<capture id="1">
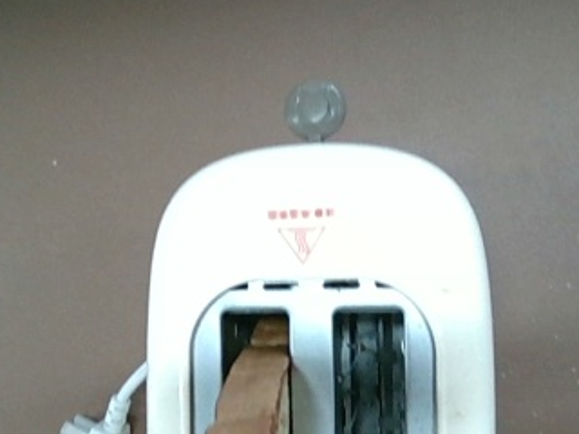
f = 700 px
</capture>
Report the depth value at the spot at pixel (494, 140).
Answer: Somewhere near 40.3 cm.
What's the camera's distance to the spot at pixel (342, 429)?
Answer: Depth: 25.3 cm.
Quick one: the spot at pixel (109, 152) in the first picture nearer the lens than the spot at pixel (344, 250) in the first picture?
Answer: no
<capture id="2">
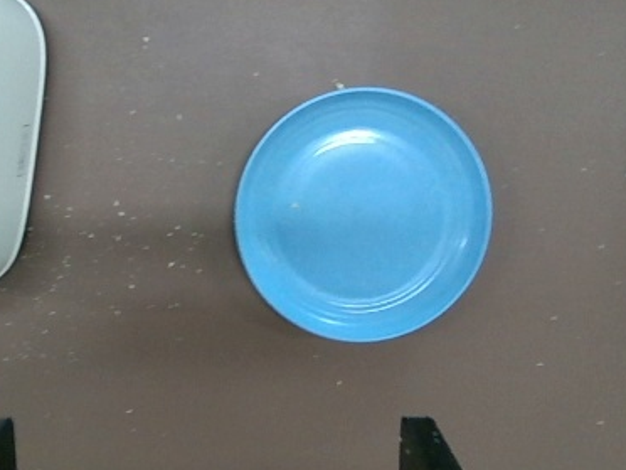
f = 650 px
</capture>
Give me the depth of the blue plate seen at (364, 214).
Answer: 52.7 cm, roughly.
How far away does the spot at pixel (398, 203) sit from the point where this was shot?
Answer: The camera is 52.8 cm from the spot at pixel (398, 203).
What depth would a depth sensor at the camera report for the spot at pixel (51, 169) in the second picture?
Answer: Somewhere near 49.2 cm.
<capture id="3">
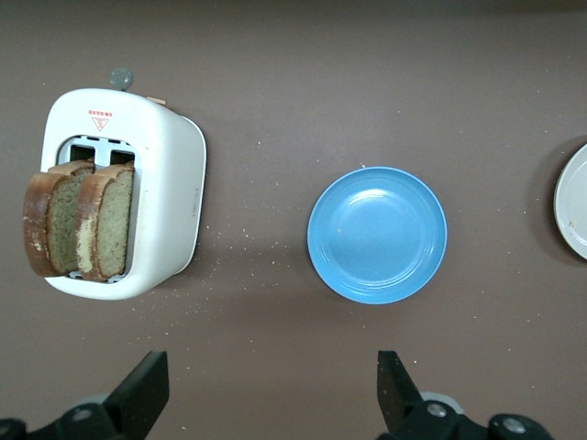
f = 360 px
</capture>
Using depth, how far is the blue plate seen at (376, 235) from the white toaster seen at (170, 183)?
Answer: Somewhere around 29.7 cm.
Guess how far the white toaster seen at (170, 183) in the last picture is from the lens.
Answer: Around 38.2 cm.
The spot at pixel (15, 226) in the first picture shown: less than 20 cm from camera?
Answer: no
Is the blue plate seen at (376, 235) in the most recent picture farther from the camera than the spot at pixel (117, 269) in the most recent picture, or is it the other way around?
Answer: The blue plate seen at (376, 235) in the most recent picture is more distant.
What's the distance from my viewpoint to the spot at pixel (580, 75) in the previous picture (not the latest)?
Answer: I'd estimate 53.9 cm.
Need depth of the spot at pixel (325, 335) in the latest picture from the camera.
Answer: Approximately 54.7 cm.
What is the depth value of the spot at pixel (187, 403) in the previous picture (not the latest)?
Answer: Roughly 54.2 cm from the viewpoint.
